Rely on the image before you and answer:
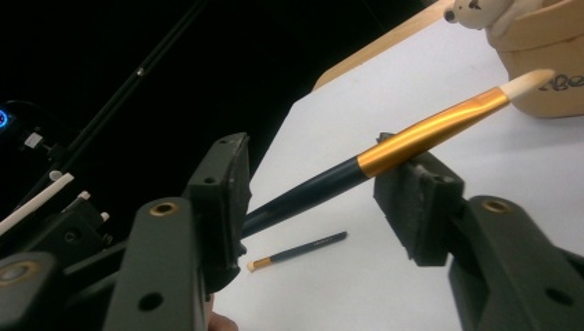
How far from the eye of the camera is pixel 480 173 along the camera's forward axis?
204mm

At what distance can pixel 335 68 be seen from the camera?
633mm

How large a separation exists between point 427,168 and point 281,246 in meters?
0.290

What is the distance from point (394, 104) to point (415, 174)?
28.1cm

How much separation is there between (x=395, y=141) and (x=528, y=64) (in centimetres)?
13.6

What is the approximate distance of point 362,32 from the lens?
53.47 inches

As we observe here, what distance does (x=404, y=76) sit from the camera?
0.355m

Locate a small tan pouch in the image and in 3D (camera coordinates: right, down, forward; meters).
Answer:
(543,47), at (0.126, -0.059, 0.149)

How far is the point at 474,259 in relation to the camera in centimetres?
6.8

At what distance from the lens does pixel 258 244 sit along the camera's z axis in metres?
0.395

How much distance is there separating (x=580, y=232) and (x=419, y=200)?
0.127 metres

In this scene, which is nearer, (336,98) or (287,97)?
(336,98)

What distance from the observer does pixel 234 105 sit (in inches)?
50.16

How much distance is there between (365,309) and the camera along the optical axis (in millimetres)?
211

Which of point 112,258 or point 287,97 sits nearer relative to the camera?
point 112,258

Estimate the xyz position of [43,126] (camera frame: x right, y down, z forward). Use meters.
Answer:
(-0.778, -0.123, 0.932)

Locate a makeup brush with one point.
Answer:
(419, 135)

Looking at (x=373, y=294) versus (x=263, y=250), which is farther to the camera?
(x=263, y=250)

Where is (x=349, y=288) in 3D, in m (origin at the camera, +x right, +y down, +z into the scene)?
(0.045, 0.096, 0.233)
